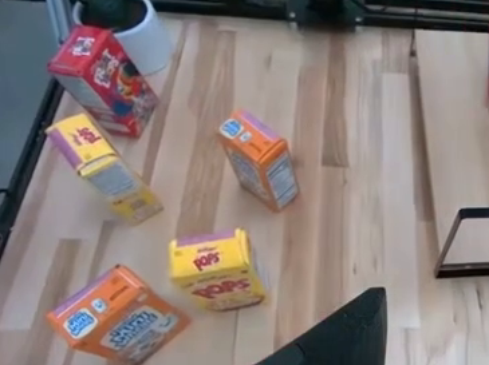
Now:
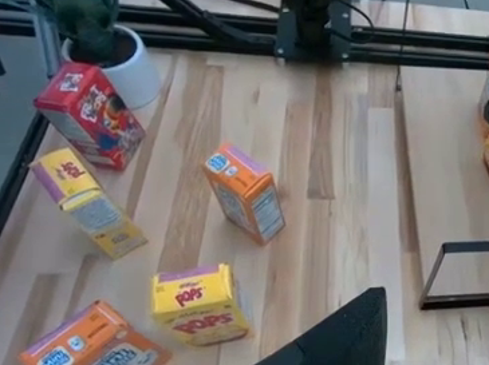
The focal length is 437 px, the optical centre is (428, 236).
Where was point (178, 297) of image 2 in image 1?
[196, 262]
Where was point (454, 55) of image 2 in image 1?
[471, 18]
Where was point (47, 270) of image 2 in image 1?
[69, 235]
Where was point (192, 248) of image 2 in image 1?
[208, 214]
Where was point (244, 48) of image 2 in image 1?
[255, 12]
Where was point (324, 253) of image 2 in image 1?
[339, 221]
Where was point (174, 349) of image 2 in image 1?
[194, 313]
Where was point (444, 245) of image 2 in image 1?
[460, 211]
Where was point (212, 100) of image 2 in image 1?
[224, 66]
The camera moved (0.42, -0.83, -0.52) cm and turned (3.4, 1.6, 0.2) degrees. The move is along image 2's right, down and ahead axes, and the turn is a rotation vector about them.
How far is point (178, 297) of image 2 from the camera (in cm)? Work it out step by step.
In image 1: (196, 262)
Lens distortion: small
Corrected for the turn = (196, 262) rotated by (-3.4, -1.6, -0.2) degrees = (179, 290)
Parallax in y = 290 - 297 = -7 px, too small to triangulate
Depth ~ 41.2 cm
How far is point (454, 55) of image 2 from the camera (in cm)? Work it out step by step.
In image 1: (471, 18)
Lens distortion: small
Corrected for the turn = (471, 18) rotated by (-3.4, -1.6, -0.2) degrees = (457, 50)
Parallax in y = 50 - 55 = -5 px, too small to triangulate
Depth ~ 79.0 cm
